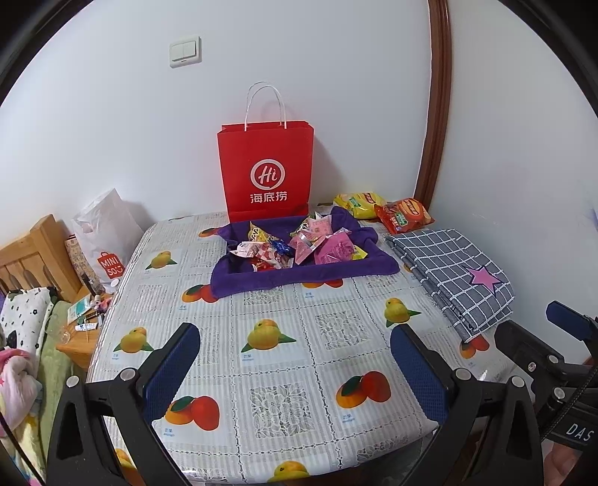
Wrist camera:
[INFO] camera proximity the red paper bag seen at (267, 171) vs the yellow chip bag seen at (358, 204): red paper bag
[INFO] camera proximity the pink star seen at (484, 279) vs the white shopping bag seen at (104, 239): pink star
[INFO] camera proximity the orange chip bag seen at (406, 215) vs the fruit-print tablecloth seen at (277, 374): fruit-print tablecloth
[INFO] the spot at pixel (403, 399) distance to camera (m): 0.26
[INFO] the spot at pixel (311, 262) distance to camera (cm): 50
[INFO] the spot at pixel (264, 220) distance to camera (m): 0.59
